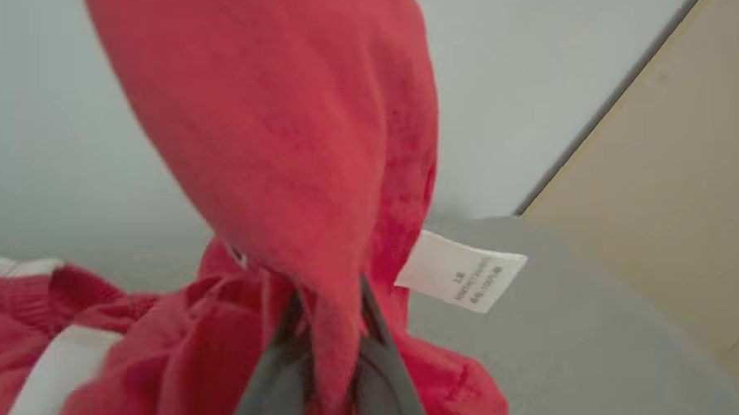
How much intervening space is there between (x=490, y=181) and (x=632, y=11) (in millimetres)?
292

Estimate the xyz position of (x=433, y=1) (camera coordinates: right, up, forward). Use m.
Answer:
(0.057, 0.189, 0.396)

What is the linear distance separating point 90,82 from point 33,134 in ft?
0.19

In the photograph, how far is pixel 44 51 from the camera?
0.25 metres

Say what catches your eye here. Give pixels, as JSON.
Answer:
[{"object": "red clothing", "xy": [272, 118]}, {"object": "seat", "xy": [594, 390]}]

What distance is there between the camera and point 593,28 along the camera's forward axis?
55.8cm

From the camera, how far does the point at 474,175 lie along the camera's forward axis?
25.84 inches

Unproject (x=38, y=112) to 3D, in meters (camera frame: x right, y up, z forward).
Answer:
(-0.233, 0.068, 0.267)

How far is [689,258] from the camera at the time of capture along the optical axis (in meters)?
0.76

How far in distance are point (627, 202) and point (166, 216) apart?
2.737 feet

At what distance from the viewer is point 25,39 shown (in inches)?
9.47

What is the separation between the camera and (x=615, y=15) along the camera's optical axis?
1.853ft

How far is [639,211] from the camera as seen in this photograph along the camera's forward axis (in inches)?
32.11

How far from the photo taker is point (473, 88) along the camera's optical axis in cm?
50.6

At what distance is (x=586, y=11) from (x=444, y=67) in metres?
0.21
